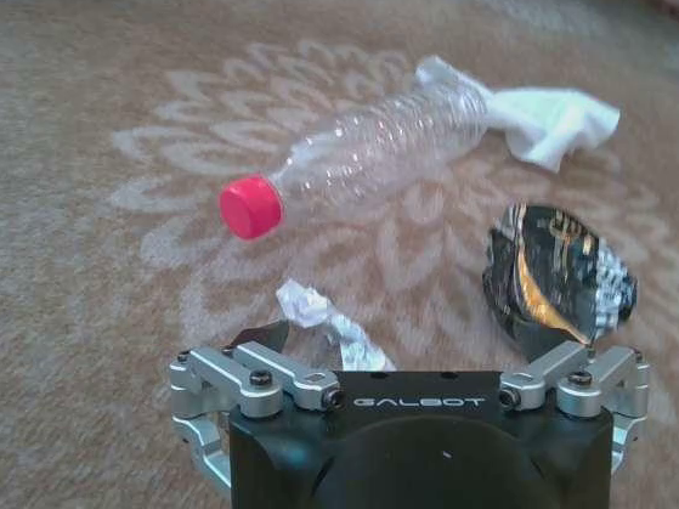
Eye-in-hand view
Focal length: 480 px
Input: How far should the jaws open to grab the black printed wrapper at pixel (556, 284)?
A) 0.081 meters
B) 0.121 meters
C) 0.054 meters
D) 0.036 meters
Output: A
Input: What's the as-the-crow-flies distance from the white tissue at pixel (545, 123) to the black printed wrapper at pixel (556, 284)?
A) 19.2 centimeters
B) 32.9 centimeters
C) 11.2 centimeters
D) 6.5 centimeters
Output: A
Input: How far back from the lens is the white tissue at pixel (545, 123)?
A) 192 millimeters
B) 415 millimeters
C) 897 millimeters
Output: B
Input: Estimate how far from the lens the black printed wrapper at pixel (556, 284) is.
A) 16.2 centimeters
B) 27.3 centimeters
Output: B
